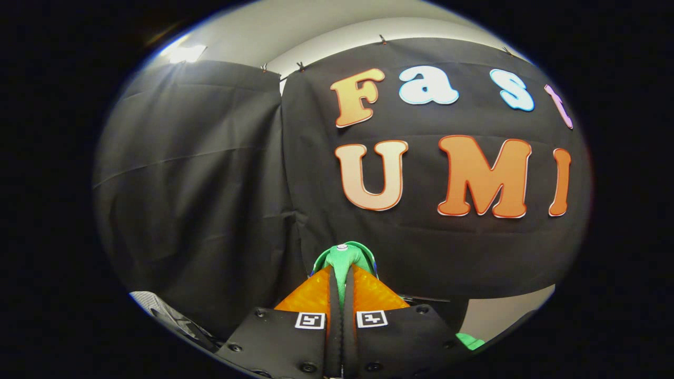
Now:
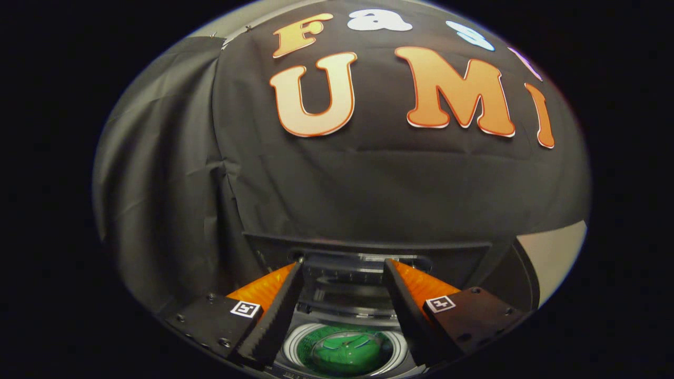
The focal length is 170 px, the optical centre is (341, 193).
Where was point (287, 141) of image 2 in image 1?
[347, 206]
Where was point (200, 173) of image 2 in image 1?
[276, 218]
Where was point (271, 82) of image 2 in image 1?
[337, 153]
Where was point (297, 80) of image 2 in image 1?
[358, 159]
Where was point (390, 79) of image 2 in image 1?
[432, 173]
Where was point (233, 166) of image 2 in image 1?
[302, 216]
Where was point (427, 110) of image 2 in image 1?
[454, 202]
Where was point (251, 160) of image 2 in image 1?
[316, 213]
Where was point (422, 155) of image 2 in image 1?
[443, 233]
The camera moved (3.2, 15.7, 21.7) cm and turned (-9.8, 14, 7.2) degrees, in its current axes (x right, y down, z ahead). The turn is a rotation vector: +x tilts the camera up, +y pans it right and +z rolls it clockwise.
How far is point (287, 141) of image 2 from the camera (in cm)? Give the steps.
Match in image 1: (347, 206)
Lens distortion: too large to triangulate
Depth: about 55.0 cm
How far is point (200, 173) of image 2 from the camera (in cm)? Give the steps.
Match in image 1: (276, 218)
Lens distortion: too large to triangulate
Depth: about 45.9 cm
